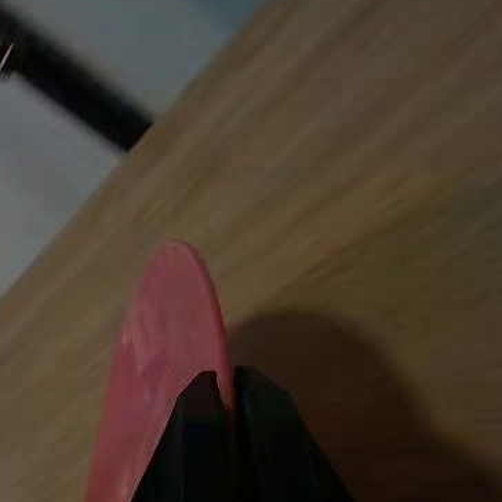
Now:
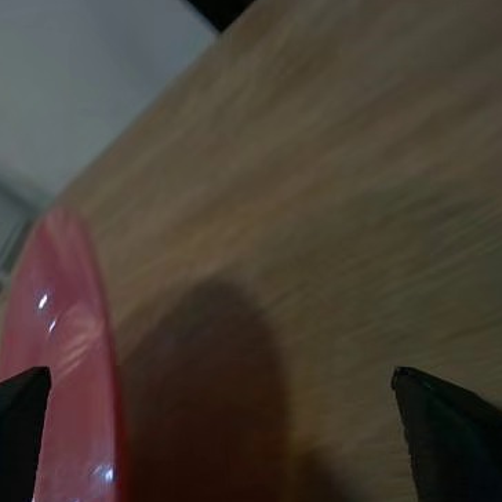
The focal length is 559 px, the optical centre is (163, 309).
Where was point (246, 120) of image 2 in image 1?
[164, 221]
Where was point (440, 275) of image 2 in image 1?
[339, 311]
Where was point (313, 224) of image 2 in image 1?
[238, 293]
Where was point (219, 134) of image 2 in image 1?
[143, 235]
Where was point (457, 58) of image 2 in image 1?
[319, 159]
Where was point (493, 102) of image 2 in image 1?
[349, 187]
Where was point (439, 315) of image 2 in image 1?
[344, 339]
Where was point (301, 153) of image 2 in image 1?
[217, 241]
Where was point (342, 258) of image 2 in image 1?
[266, 314]
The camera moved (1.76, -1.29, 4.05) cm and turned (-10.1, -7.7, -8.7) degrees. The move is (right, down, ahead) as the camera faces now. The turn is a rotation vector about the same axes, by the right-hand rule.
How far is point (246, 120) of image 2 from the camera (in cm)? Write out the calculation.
Same point in image 1: (164, 221)
Lens distortion: small
With the camera's turn undone = (164, 221) rotated by (10.1, 7.7, 8.7) degrees = (263, 122)
Disparity in x = 263 - 246 = 17 px
Pixels from centre = 263 - 163 = 100 px
Depth = (focal length · move right - pixels from centre · move ahead) / disparity = (559 · 1.76 - 100 · 4.05) / 17 = (983.84 - 405) / 17 = 578.84 / 17 = 34.0 cm
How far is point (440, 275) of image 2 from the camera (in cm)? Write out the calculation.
Same point in image 1: (339, 311)
Lens distortion: small
With the camera's turn undone = (339, 311) rotated by (10.1, 7.7, 8.7) degrees = (433, 244)
Disparity in y = 244 - 275 = -31 px
Pixels from centre = 244 - 309 = -65 px
Depth = (focal length · move down - pixels from centre · move ahead) / disparity = (559 · (-1.29) - (-65) · 4.05) / (-31) = (-721.11 - (-263.25)) / (-31) = -457.86 / (-31) = 14.8 cm
